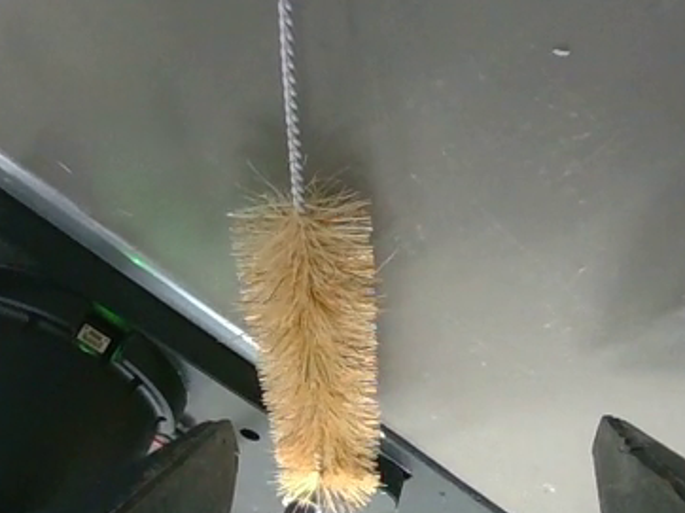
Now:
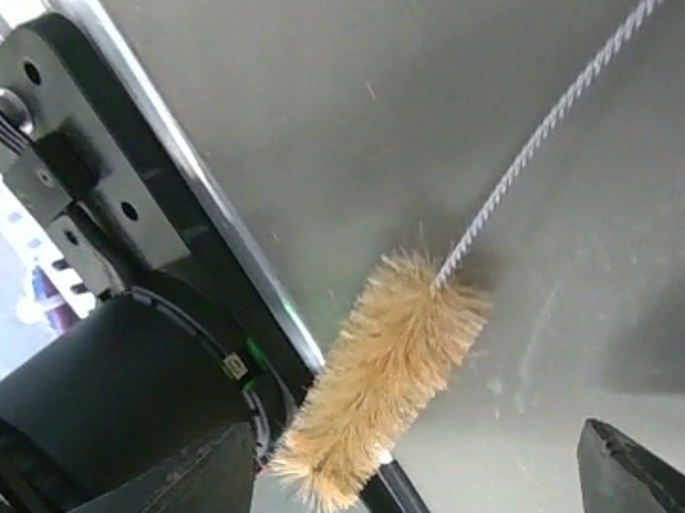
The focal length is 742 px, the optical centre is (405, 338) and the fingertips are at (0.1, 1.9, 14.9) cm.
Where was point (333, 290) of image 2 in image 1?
[167, 211]
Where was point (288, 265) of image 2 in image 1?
[98, 198]
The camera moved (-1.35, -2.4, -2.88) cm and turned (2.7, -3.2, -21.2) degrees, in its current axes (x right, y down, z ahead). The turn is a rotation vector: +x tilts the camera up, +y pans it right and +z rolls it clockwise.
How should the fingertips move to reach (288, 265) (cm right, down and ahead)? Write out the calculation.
Match in image 1: (98, 198)
Lens distortion: small
Corrected for the turn = (98, 198) rotated by (-2.7, 3.2, 21.2) degrees = (210, 145)
Shift in y = 145 − 265 = -120 px
Pixels from centre = 145 − 338 = -193 px
Depth = (focal length × move down − pixels from centre × move ahead) ÷ shift = (742 × (-2.4) − (-193) × (-2.88)) ÷ (-120) = (-1780.8 − 555.84) ÷ (-120) = -2336.64 ÷ (-120) = 19.5 cm
Right of the camera = (x − centre x) × depth ÷ focal length = (288 − 405) × 19.5 ÷ 742 = -3.1 cm
Down from the camera = (y − centre y) × depth ÷ focal length = (265 − 338) × 19.5 ÷ 742 = -1.9 cm
Offset = (right, down, depth) − fingertips = (-3.1, -1.9, 19.5) − (0.1, 1.9, 14.9) = (-3.2, -3.8, 4.6) cm
Between the fingers? no
